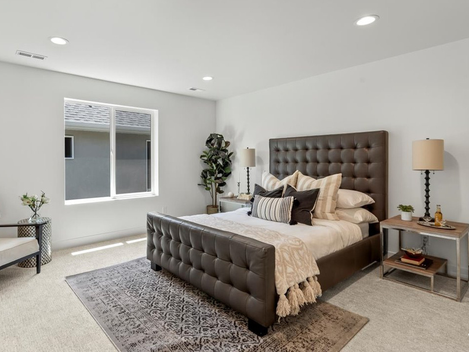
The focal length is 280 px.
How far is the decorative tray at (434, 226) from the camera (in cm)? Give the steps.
Endpoints: (417, 224), (453, 226)
Real size ≈ 34.7 cm
Size in pixels = √((453 − 417)² + (226 − 224)²) = 36 px
Distance from the camera = focal length × real size ÷ size in pixels = 280 × 34.7 ÷ 36 = 269.9 cm
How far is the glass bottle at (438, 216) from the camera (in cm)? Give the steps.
Endpoints: (438, 204), (439, 226)
Real size ≈ 21.6 cm
Size in pixels = √((439 − 438)² + (226 − 204)²) = 22 px
Distance from the camera = focal length × real size ÷ size in pixels = 280 × 21.6 ÷ 22 = 274.9 cm
